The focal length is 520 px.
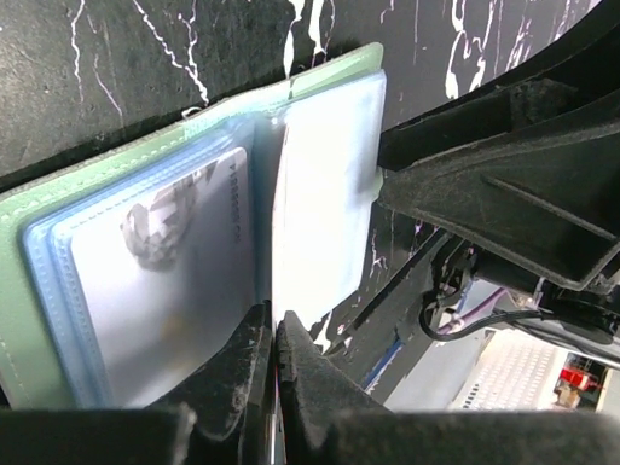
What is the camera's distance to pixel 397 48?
21.9 cm

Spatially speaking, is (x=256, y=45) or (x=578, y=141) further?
(x=578, y=141)

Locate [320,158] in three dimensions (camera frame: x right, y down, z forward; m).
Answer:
(0.003, -0.024, 0.172)

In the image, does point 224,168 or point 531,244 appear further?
point 531,244

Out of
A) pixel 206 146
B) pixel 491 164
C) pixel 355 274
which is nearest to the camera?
pixel 206 146

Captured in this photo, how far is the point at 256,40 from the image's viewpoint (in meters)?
0.14

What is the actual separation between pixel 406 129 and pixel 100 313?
0.14 metres

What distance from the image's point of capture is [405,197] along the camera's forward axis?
0.19 m

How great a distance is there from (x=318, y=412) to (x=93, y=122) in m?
0.07

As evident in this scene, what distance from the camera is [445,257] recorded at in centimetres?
39.8

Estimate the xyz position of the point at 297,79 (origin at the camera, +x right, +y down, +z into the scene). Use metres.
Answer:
(-0.004, -0.047, 0.162)

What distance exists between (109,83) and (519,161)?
13.2 cm

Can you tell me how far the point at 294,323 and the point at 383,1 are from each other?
0.427 ft

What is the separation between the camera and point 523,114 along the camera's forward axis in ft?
0.66

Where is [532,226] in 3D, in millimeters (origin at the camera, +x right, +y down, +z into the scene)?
(80, -2, 193)

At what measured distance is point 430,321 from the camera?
0.42 m

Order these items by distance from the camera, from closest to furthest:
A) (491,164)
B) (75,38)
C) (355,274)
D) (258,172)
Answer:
(75,38), (258,172), (491,164), (355,274)

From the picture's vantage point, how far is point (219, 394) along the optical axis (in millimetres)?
83

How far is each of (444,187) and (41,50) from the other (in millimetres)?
134

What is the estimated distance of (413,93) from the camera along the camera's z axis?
0.820ft

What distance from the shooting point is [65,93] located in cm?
10.1

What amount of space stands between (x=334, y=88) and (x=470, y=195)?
0.201 ft
